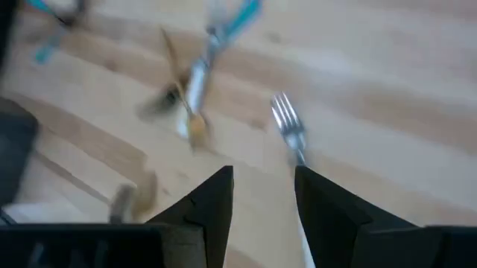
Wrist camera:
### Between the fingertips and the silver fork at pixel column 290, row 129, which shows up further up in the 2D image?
The silver fork at pixel column 290, row 129 is further up in the 2D image.

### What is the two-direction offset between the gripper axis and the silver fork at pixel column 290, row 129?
Go 4 centimetres to the right and 3 centimetres down.

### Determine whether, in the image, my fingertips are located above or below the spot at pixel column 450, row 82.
In the image, the fingertips are below the spot at pixel column 450, row 82.

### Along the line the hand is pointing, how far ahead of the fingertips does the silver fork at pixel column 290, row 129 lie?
Roughly 15 centimetres.

